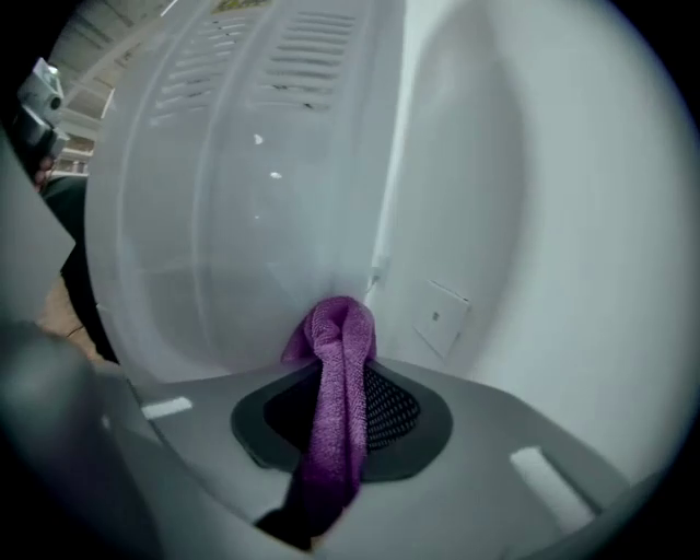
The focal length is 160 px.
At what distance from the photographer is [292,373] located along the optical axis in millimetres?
75

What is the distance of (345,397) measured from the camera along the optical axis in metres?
0.08

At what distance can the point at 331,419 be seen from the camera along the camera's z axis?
6.9cm

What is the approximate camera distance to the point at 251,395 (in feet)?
0.17

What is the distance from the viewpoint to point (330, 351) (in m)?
0.09

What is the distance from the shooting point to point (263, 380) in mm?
66

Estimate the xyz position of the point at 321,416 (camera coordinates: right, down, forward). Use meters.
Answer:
(-0.014, 0.076, 0.072)

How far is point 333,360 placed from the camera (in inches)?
3.41

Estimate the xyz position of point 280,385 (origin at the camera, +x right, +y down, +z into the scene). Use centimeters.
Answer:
(-3.0, 5.0, 6.4)

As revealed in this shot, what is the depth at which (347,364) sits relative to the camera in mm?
86

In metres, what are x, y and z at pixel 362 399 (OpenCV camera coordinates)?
(0.009, 0.071, 0.080)

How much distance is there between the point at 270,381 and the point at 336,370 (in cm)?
3.5

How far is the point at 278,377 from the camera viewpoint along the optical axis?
6.9 centimetres
